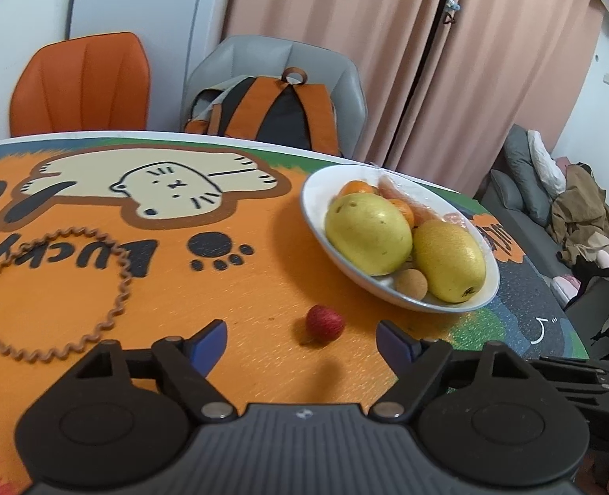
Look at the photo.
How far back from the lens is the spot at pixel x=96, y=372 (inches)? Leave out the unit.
2.9
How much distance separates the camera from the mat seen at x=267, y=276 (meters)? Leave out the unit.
0.222
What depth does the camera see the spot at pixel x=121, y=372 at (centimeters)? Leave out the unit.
6.9
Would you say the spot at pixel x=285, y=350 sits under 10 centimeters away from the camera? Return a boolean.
false
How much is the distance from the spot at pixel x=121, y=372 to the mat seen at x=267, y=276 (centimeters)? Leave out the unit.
15.6
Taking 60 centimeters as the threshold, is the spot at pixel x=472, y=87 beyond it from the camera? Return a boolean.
true
